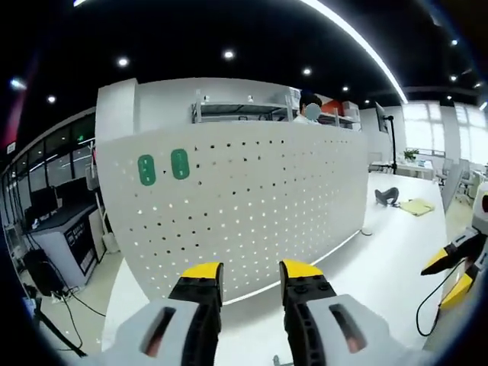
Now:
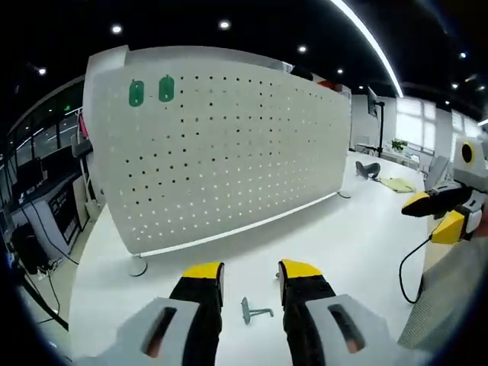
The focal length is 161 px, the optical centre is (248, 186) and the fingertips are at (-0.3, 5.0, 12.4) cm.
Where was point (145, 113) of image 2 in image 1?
[159, 192]
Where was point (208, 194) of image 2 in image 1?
[229, 256]
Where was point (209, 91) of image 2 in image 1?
[228, 161]
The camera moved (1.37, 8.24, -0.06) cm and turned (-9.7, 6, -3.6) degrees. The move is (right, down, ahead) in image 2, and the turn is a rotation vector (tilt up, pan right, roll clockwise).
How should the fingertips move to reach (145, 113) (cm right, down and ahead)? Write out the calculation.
In image 1: (159, 192)
Lens distortion: too large to triangulate
Estimated depth ≈ 20.1 cm
Right of the camera ≈ -16.5 cm
Down from the camera ≈ -11.7 cm
Offset = (right, down, depth) − fingertips = (-16.5, -11.7, 20.1) − (-0.3, 5.0, 12.4) = (-16.2, -16.7, 7.7) cm
Is that point where the fingertips would close? no
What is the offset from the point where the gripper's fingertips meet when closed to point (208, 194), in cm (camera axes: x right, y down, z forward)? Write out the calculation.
In image 1: (229, 256)
Lens distortion: too large to triangulate
Estimated depth ≈ 30.8 cm
Right of the camera = (x − centre x) × depth ÷ focal length = (208 − 248) × 30.8 ÷ 161 = -7.7 cm
Down from the camera = (y − centre y) × depth ÷ focal length = (194 − 186) × 30.8 ÷ 161 = 1.5 cm
Offset = (right, down, depth) − fingertips = (-7.7, 1.5, 30.8) − (-0.3, 5.0, 12.4) = (-7.4, -3.5, 18.4) cm
Is that point where the fingertips would close? no
